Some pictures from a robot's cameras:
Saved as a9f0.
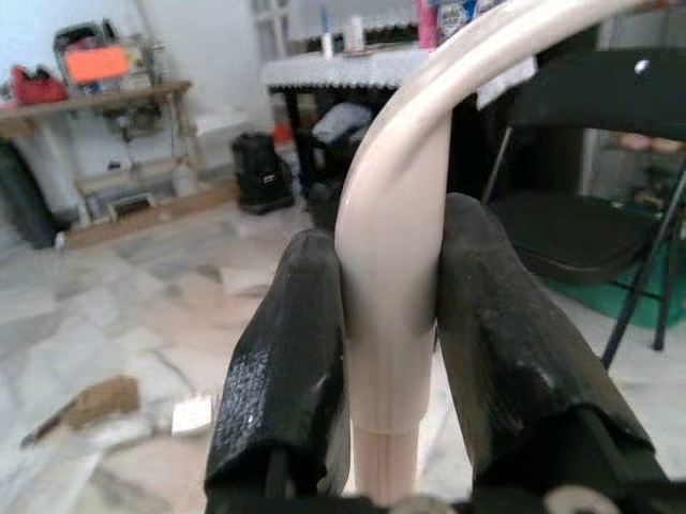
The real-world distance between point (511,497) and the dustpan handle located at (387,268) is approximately 4.1 cm.
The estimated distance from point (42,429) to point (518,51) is 144.3 cm.
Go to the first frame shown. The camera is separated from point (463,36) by 6.3 cm.
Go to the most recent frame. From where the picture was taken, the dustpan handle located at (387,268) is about 7.9 cm away.
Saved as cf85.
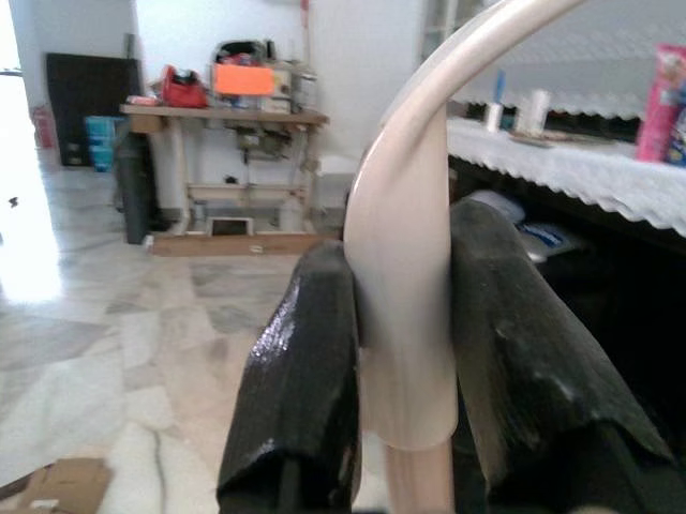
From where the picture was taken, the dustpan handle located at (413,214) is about 7.6 cm away.
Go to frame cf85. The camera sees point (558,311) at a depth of 6.5 cm.
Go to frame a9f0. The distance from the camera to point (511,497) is 6.5 cm.
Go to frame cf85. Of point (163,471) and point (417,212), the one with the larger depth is point (163,471).
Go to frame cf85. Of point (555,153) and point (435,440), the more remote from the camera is point (555,153).
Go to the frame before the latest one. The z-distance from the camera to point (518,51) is 6.1 cm.
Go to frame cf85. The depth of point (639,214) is 92.7 cm.
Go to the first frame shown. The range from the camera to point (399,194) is 7.3 cm.
